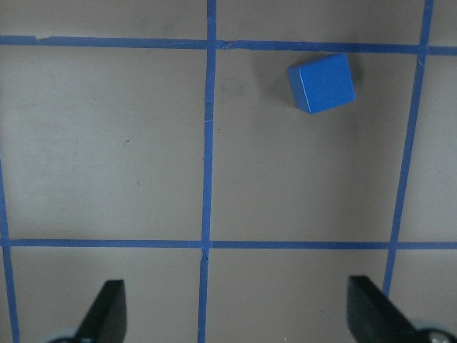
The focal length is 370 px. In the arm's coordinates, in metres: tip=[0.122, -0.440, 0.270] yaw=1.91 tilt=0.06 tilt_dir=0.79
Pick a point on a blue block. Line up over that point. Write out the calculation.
Blue block: at (321, 82)
Going straight down, the gripper lands at: (211, 165)
Gap right in the image ~ 0.109 m
Gap up in the image ~ 0.092 m
Image right, in the arm's axes = (cos(yaw), sin(yaw)) = (cos(1.91), sin(1.91)) = (-0.333, 0.943)
Image up, in the arm's axes = (-sin(yaw), cos(yaw)) = (-0.943, -0.333)
Move = gap right * image right + gap up * image up = 0.109 * (-0.333, 0.943) + 0.092 * (-0.943, -0.333) = (-0.123, 0.072) m
New position = tip + move = (0.122, -0.440) + (-0.123, 0.072) = (-0.001, -0.368) m
Distance to move = sqrt((-0.123)**2 + 0.072**2) = 0.143 m
Lined up already (within 0.02 m)? 0.143 >= 0.02, so no
